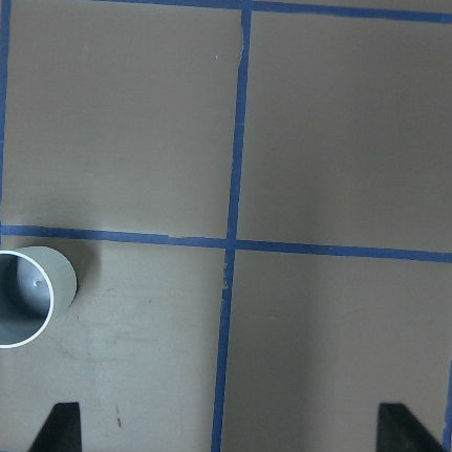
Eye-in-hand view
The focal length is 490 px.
* **the cup at (11, 293) approach depth from the gripper tips:** 0.339 m
* **lateral correction for the cup at (11, 293):** 0.197 m to the left
